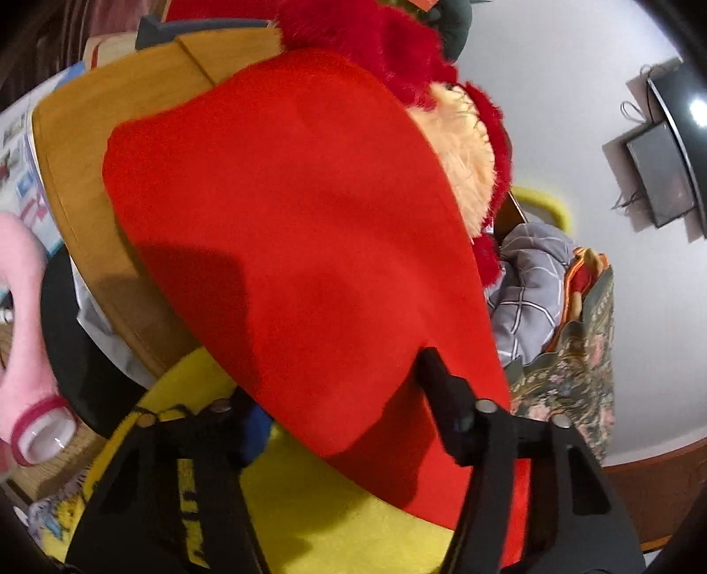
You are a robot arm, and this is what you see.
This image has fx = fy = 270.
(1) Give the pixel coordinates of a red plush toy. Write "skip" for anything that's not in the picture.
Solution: (x=419, y=66)
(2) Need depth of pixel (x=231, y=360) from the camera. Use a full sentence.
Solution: From the lens, pixel (x=231, y=360) is about 3.1 inches away.
